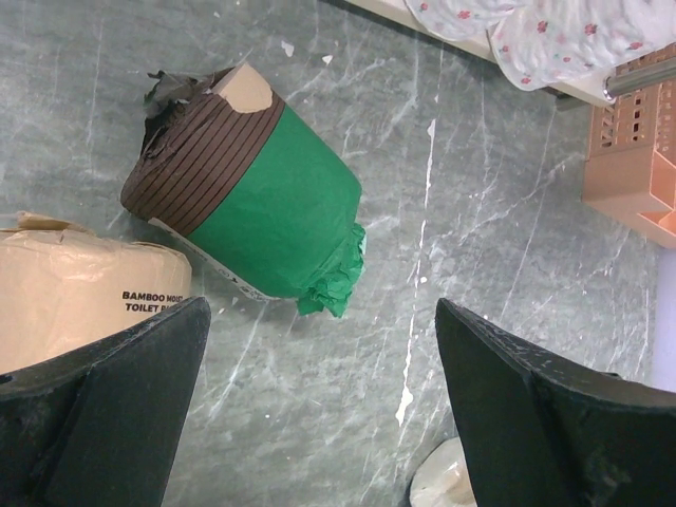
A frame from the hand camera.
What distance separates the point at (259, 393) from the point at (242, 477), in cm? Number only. 6.9
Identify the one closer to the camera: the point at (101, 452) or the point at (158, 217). point at (101, 452)
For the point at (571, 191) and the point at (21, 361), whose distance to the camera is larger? point at (571, 191)
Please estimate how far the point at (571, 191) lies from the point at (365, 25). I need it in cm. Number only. 39.5
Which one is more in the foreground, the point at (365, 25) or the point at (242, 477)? point at (242, 477)
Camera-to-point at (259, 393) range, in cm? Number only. 34.3
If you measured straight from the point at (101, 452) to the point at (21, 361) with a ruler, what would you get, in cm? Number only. 14.0
